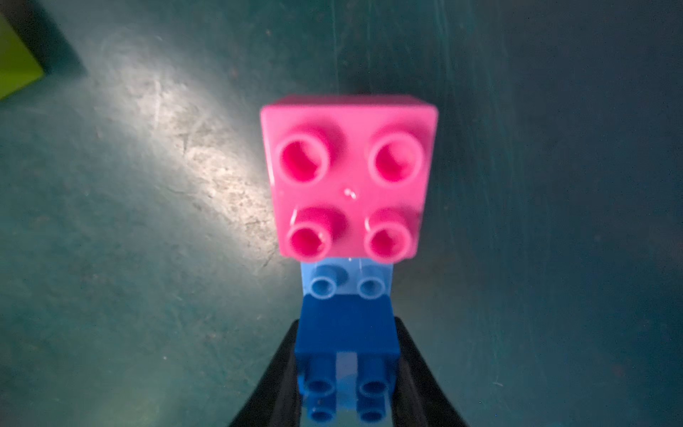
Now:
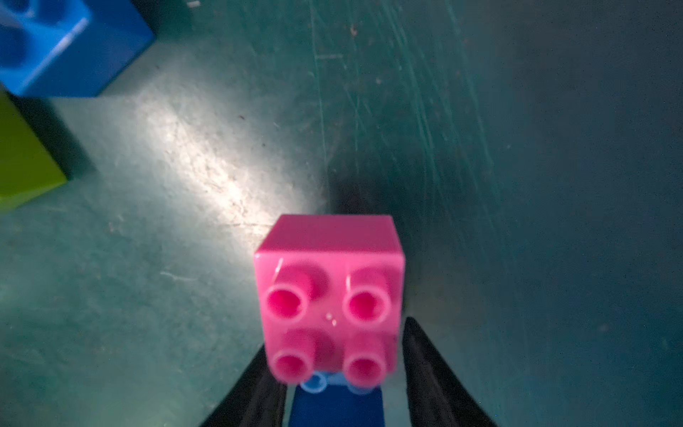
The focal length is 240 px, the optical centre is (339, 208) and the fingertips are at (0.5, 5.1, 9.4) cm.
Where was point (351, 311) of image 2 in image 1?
[377, 169]
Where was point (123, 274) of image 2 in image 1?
[114, 189]
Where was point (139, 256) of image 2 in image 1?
[131, 166]
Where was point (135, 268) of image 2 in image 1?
[127, 181]
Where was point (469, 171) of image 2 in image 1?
[483, 65]
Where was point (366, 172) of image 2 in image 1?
[378, 66]
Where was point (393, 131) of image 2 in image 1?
[408, 16]
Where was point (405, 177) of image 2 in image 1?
[418, 72]
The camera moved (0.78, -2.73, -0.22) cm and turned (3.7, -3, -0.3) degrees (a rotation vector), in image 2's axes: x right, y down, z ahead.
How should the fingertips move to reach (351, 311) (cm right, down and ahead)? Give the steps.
Same point in image 1: (377, 169)
Lens distortion: small
Without the rotation = (377, 169) rotated by (-3.7, 3, 0.3) degrees = (390, 185)
Disparity in y = 185 - 311 = -126 px
Pixels from centre = 185 - 208 = -23 px
Depth = (focal length * move down - pixels from centre * move ahead) / disparity = (240 * (-2.73) - (-23) * (-0.22)) / (-126) = (-655.2 - 5.06) / (-126) = -660.26 / (-126) = 5.2 cm
Right of the camera ≈ 0.3 cm
Down from the camera ≈ 2.1 cm
Offset = (right, down, depth) - fingertips = (0.3, 2.1, 5.2) - (0.5, 5.1, 9.4) = (-0.2, -3.0, -4.2) cm
Is that point where the fingertips would close? no
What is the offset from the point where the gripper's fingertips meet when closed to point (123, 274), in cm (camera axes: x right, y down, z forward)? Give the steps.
Same point in image 1: (114, 189)
Lens distortion: small
Without the rotation = (114, 189) rotated by (-3.7, 3, 0.3) degrees = (137, 204)
Disparity in y = 204 - 274 = -70 px
Pixels from centre = 204 - 208 = -4 px
Depth = (focal length * move down - pixels from centre * move ahead) / disparity = (240 * (-2.73) - (-4) * (-0.22)) / (-70) = (-655.2 - 0.88) / (-70) = -656.08 / (-70) = 9.4 cm
Right of the camera ≈ -8.5 cm
Down from the camera ≈ 2.4 cm
Offset = (right, down, depth) - fingertips = (-8.5, 2.4, 9.4) - (0.5, 5.1, 9.4) = (-9.0, -2.7, 0.0) cm
Is that point where the fingertips would close? no
